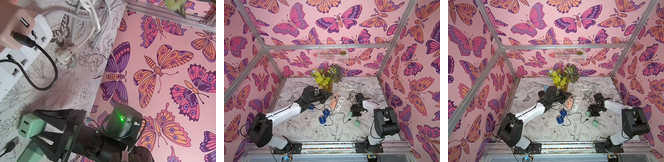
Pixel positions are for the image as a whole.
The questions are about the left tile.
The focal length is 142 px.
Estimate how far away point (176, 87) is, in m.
0.654
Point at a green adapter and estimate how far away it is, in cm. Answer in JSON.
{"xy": [28, 126], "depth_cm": 28.3}
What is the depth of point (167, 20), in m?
0.691
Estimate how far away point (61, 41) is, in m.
0.335
